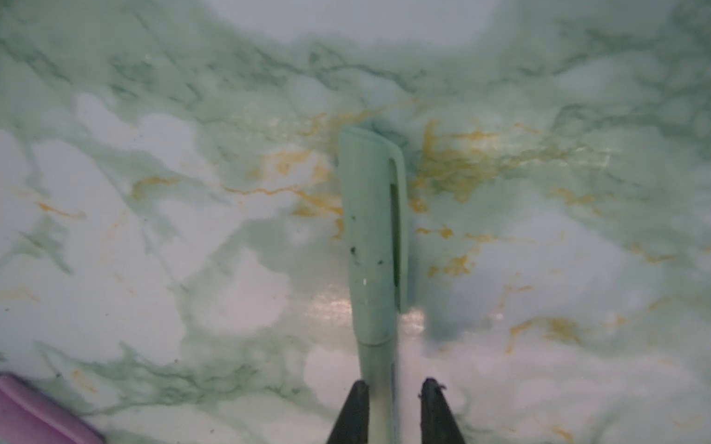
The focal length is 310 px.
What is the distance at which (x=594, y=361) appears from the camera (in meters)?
0.091

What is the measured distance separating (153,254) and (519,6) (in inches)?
5.05

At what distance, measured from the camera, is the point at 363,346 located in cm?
9.7

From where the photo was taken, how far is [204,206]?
104 mm

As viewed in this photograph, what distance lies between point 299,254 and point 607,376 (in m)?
0.105

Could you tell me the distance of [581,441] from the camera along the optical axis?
10.2 centimetres

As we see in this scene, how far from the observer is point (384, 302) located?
90 mm

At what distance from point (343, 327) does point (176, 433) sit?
95mm

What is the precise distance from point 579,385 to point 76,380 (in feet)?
0.638

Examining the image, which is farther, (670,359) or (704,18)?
(670,359)

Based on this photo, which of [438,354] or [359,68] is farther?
[438,354]

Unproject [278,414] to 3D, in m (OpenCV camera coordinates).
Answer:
(-0.029, 0.071, 0.128)

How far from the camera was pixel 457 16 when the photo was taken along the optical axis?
7.1cm

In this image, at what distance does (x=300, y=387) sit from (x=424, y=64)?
111mm

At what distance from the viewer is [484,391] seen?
0.103m

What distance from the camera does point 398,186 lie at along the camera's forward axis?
0.084m

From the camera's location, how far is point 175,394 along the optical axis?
0.445 ft

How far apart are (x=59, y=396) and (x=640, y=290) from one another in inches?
8.83

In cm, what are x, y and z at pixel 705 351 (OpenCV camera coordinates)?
(10.6, 3.7, 8.2)

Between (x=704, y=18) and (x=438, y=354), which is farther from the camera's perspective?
(x=438, y=354)

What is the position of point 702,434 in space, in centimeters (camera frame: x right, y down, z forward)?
(11.6, 6.7, 9.1)
